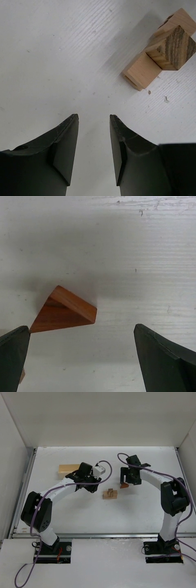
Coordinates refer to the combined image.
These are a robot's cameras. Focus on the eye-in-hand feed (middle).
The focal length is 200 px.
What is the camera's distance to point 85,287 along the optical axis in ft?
0.572

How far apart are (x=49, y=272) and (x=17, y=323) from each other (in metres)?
0.065

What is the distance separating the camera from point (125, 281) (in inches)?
6.68

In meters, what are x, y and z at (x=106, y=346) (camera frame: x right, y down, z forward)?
(0.008, 0.053, 0.195)

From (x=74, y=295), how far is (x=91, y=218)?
0.066 metres

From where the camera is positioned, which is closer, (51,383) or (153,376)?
(153,376)

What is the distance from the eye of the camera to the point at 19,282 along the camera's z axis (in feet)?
0.577

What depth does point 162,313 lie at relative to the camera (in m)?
0.178

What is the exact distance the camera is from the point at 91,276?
0.170 m

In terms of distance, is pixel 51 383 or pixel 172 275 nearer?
pixel 172 275

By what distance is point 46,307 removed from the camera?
15.1cm

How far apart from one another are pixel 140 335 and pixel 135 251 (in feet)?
0.224

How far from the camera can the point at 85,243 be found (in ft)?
0.526

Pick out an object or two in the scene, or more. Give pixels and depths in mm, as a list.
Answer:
- reddish-brown wedge [63, 313]: 152 mm
- tabletop [152, 242]: 157 mm

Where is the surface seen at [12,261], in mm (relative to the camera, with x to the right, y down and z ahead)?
(-75, -28, 169)

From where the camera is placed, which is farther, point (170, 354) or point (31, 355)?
point (31, 355)

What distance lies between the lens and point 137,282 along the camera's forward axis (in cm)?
16.9

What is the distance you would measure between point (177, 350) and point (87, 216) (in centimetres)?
11.5
